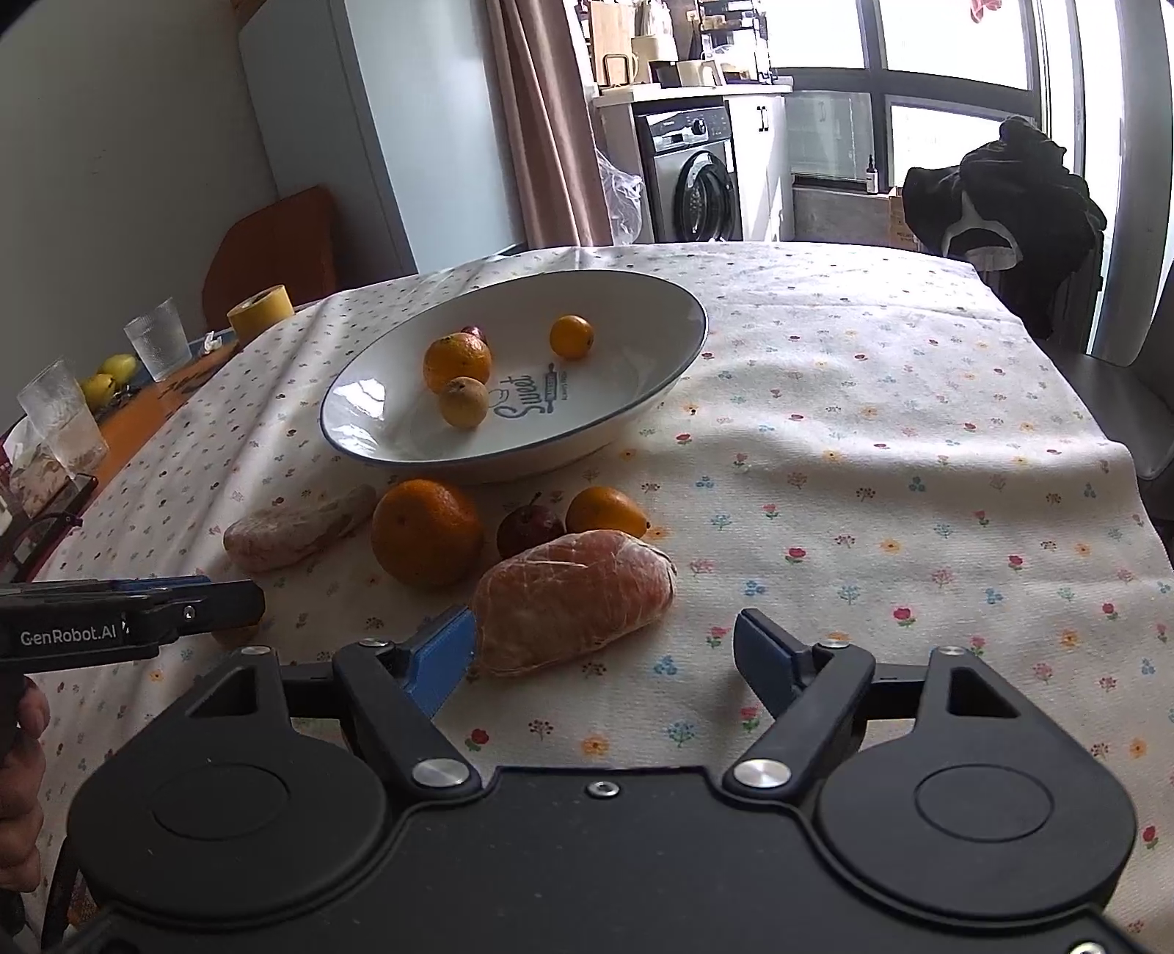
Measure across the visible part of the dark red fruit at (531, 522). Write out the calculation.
Physical span: about 2.4 cm
Edges: (496, 540), (555, 511)
Span in the image = sqrt((555 - 496)^2 + (540 - 511)^2) = 66 px
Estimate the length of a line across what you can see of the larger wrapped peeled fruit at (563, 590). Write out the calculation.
Physical span: about 3.8 cm
Edges: (544, 543), (588, 652)
Span in the image = sqrt((588 - 544)^2 + (652 - 543)^2) = 118 px
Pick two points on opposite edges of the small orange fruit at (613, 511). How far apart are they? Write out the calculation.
Physical span: about 2.8 cm
Edges: (568, 507), (645, 514)
Span in the image = sqrt((645 - 568)^2 + (514 - 507)^2) = 77 px
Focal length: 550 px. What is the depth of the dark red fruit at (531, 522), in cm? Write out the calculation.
Depth = focal length * physical span / span in the image = 550 * 2.4 / 66 = 20.0 cm
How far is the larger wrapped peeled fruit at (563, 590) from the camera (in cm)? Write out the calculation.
Depth = focal length * physical span / span in the image = 550 * 3.8 / 118 = 17.7 cm
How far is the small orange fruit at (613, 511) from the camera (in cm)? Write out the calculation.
Depth = focal length * physical span / span in the image = 550 * 2.8 / 77 = 20.0 cm
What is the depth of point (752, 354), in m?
0.30
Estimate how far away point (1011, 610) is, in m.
0.14
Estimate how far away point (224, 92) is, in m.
0.85
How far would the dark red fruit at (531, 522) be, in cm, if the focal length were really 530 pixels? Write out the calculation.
Depth = focal length * physical span / span in the image = 530 * 2.4 / 66 = 19.3 cm
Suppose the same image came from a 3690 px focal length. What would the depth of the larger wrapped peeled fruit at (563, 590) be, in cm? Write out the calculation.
Depth = focal length * physical span / span in the image = 3690 * 3.8 / 118 = 118.8 cm
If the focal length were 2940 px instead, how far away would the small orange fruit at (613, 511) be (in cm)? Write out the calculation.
Depth = focal length * physical span / span in the image = 2940 * 2.8 / 77 = 106.9 cm
